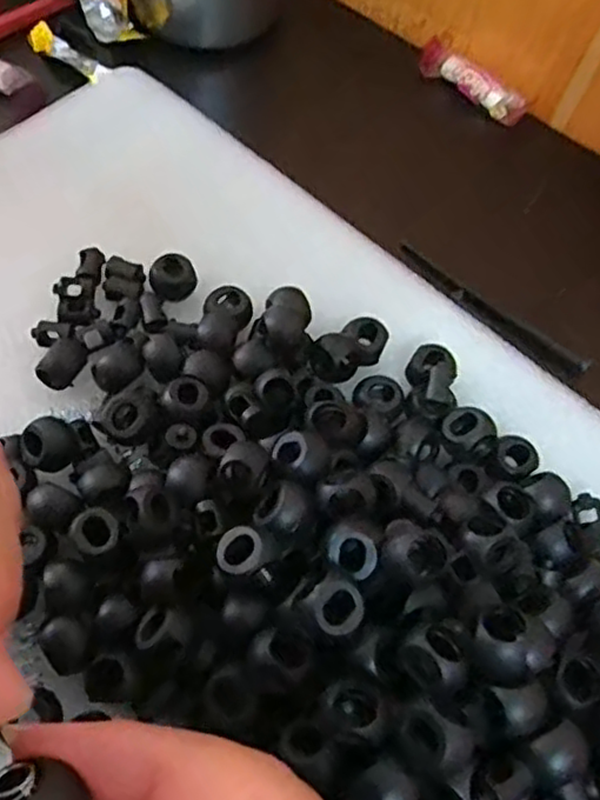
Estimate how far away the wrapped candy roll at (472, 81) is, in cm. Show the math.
Endpoints: (421, 50), (519, 119)
Real size ~ 5.8 cm
Apparent size = sqrt((519 - 421)**2 + (119 - 50)**2) = 120 px
Focal length ~ 710 px
Depth = focal length * real size / apparent size = 710 * 5.8 / 120 = 34.3 cm
